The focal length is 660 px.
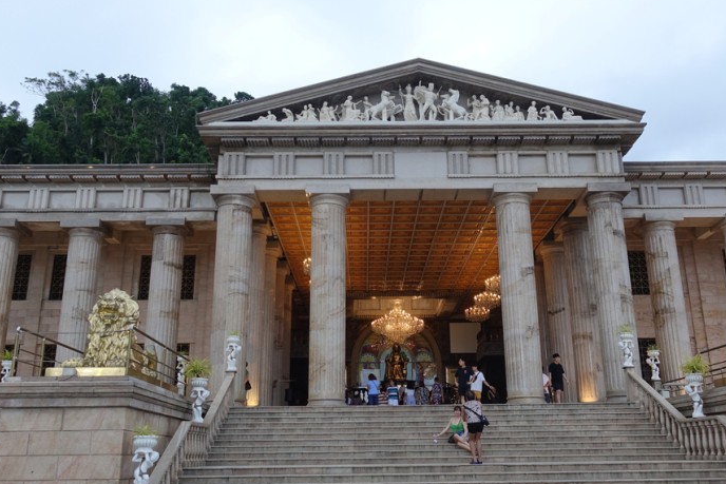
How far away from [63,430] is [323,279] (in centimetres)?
1096

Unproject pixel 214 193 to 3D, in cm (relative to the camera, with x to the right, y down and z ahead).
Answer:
(-496, -162, 2216)

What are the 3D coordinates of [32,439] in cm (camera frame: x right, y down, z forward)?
(-559, 334, 1122)

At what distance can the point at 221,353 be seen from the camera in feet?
67.2

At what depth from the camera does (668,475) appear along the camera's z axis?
42.2 ft

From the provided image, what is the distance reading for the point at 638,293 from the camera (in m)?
27.4

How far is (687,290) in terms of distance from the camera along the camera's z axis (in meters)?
27.3

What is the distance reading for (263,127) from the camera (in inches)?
880

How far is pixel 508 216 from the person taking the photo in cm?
2202

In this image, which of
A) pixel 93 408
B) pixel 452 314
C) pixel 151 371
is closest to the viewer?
pixel 93 408

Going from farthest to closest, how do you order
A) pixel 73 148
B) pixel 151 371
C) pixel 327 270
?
pixel 73 148 > pixel 327 270 > pixel 151 371

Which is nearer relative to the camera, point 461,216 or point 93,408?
point 93,408

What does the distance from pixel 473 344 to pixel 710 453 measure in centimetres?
2347

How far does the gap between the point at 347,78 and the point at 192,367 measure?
11.6 metres

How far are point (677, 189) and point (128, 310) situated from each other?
21059mm

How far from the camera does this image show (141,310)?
89.0ft

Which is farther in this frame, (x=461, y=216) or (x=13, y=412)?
(x=461, y=216)

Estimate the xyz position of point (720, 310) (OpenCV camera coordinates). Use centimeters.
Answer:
(1476, 283, 2686)

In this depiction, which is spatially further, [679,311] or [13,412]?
[679,311]

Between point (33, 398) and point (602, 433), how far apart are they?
1225 cm

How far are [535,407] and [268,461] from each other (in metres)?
7.46

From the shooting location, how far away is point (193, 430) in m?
13.8

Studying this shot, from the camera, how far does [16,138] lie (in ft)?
184
